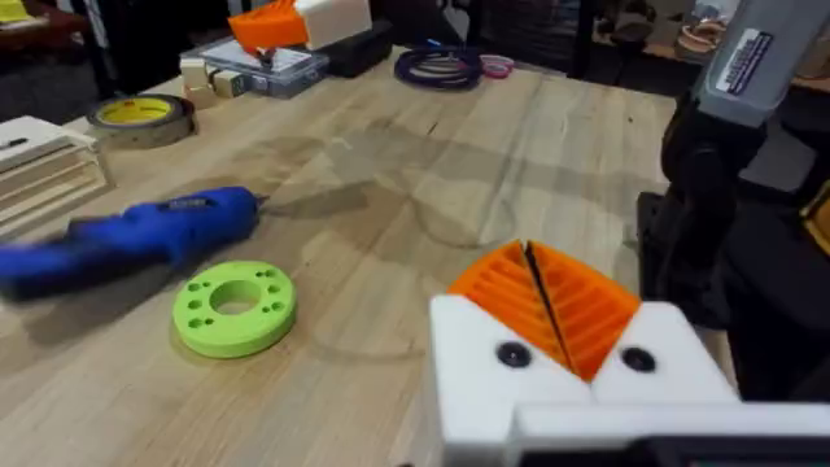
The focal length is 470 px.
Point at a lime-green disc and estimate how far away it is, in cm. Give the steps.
Position in the image: (223, 336)
Edges: (174, 310), (293, 310)
Apparent size = 293 − 174 = 119 px
True size ≈ 8.5 cm
Depth = focal length × true size ÷ apparent size = 470 × 8.5 ÷ 119 = 33.6 cm
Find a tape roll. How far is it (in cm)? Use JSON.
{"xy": [139, 122], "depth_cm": 55.0}
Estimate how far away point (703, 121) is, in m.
0.360
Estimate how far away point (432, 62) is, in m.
0.858
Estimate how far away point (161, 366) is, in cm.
32.8
